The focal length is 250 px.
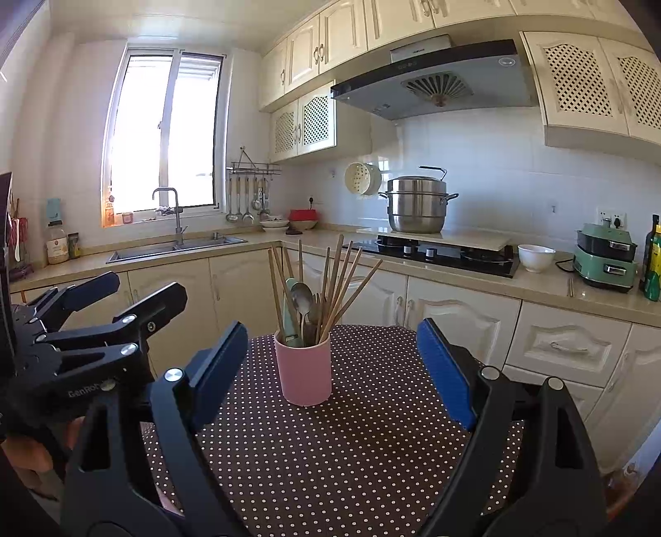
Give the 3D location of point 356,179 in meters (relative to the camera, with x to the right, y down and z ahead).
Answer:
(0.161, -0.508, 1.662)

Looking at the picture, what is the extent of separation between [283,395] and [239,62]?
7.334 ft

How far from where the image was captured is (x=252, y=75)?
163.1cm

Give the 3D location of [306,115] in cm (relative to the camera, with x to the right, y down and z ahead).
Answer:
(-17.4, -92.8, 152.3)

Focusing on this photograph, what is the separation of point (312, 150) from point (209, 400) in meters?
1.630

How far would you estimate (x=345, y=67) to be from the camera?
1.119 m

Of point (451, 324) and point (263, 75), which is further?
point (263, 75)

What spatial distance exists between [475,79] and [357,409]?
3.801ft

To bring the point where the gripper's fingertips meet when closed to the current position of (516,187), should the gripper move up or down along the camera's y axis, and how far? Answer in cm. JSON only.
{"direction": "up", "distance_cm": 35.6}

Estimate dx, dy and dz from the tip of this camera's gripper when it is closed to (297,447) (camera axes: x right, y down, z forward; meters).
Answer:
(-0.045, 0.208, 0.125)

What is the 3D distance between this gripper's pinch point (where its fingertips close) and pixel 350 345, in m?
0.411

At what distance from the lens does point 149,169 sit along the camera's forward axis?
1.355m

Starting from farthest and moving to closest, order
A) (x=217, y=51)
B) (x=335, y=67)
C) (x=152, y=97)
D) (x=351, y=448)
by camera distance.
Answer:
1. (x=217, y=51)
2. (x=152, y=97)
3. (x=335, y=67)
4. (x=351, y=448)

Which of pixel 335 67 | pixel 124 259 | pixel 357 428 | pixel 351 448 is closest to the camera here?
pixel 351 448

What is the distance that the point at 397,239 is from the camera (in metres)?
1.143

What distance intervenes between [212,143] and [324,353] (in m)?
1.877

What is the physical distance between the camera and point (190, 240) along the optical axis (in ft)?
4.966

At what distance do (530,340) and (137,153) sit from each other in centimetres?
226.1

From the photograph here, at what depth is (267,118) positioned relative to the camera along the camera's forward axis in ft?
5.941

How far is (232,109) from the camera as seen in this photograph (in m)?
1.605

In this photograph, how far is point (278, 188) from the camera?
198.9cm

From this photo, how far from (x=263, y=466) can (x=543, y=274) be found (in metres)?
0.922

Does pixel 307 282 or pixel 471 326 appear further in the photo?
pixel 307 282

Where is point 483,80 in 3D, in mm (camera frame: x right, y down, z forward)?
(609, -705, 713)

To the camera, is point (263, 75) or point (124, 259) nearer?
point (124, 259)

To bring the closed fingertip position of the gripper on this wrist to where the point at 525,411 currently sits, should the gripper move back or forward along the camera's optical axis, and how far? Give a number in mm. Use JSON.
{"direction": "back", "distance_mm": 74}

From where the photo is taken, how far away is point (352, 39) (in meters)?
0.989
